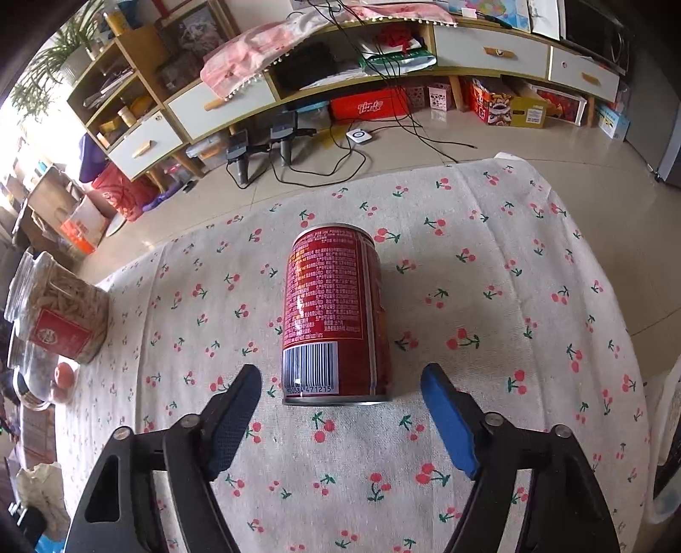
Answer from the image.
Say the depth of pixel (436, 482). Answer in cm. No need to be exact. About 11 centimetres from the camera.
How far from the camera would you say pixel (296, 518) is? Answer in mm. That's 112 millimetres.
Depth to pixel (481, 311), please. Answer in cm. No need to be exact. Looks like 14 centimetres.
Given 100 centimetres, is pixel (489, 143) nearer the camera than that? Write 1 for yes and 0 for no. 1
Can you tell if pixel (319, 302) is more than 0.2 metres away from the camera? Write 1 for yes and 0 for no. 0
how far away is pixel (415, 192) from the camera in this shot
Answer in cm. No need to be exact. Approximately 18 centimetres.
